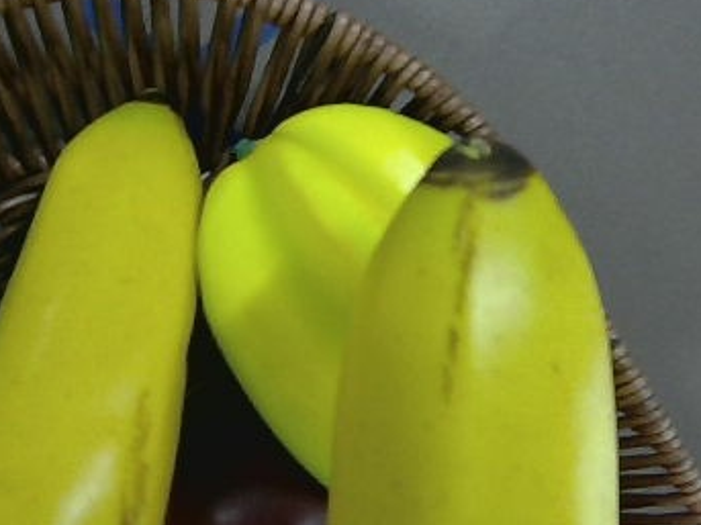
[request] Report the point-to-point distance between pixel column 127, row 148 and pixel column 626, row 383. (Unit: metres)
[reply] 0.145
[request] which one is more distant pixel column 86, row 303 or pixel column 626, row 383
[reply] pixel column 626, row 383
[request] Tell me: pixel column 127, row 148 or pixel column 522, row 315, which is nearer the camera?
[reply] pixel column 522, row 315
